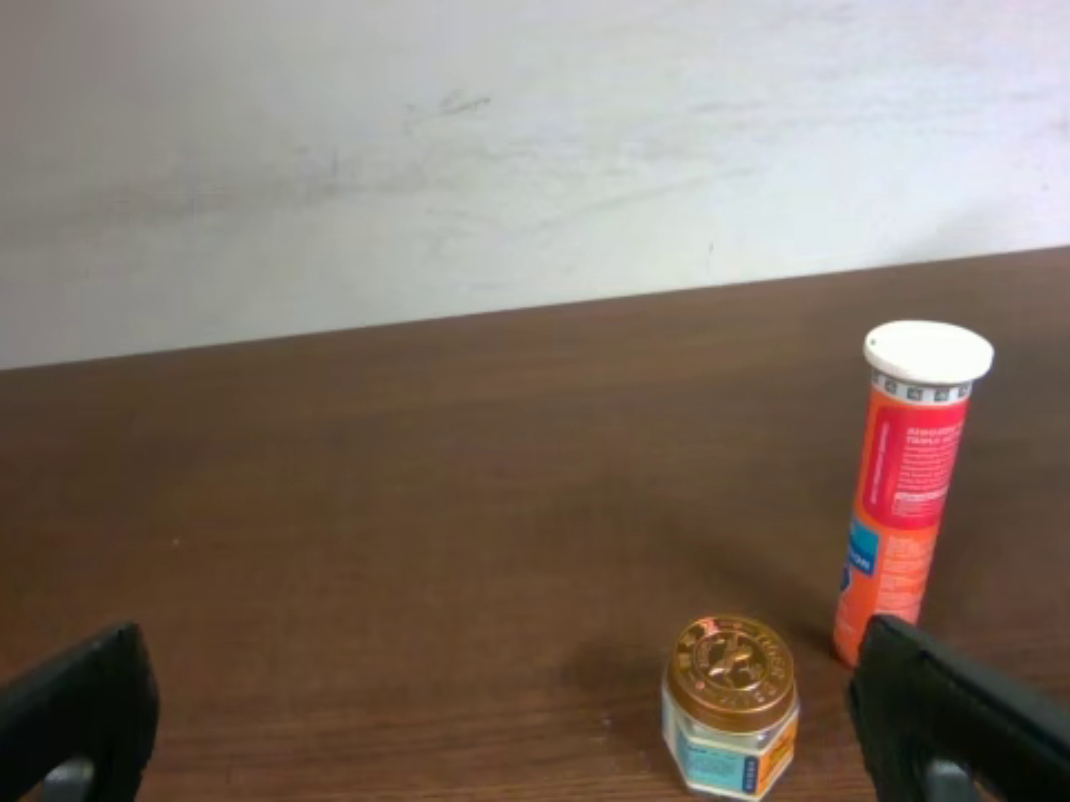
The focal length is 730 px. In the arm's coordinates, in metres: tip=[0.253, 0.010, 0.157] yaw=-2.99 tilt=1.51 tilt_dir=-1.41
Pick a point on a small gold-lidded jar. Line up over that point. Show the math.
Small gold-lidded jar: pixel (727, 680)
Where the gripper would land: below the image
Error right in the image ≈ 0.053 m
Error up in the image ≈ 0.085 m
Image right, in the arm's axes = (cos(yaw), sin(yaw)) = (cos(-2.99), sin(-2.99)) = (-0.989, -0.151)
Image up, in the arm's axes = (-sin(yaw), cos(yaw)) = (0.151, -0.989)
Move = error right · image right + error up · image up = 0.053 · (-0.989, -0.151) + 0.085 · (0.151, -0.989) = (-0.040, -0.092) m
Target = tip + move = (0.253, 0.010) + (-0.040, -0.092) = (0.213, -0.082) m
Distance to move = √((-0.040)² + (-0.092)²) = 0.100 m
Lined up before moving (within 0.02 m)? 0.100 ≥ 0.02, so no
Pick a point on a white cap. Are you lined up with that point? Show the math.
White cap: pixel (921, 353)
Where the gripper would land: below the image
Error right in the image ≈ 0.122 m
Error up in the image ≈ 0.133 m
Image right, in the arm's axes = (cos(yaw), sin(yaw)) = (cos(-2.99), sin(-2.99)) = (-0.989, -0.151)
Image up, in the arm's axes = (-sin(yaw), cos(yaw)) = (0.151, -0.989)
Move = error right · image right + error up · image up = 0.122 · (-0.989, -0.151) + 0.133 · (0.151, -0.989) = (-0.101, -0.150) m
Target = tip + move = (0.253, 0.010) + (-0.101, -0.150) = (0.152, -0.140) m
Distance to move = √((-0.101)² + (-0.150)²) = 0.181 m
Lined up (within 0.02 m)? 0.181 ≥ 0.02, so no
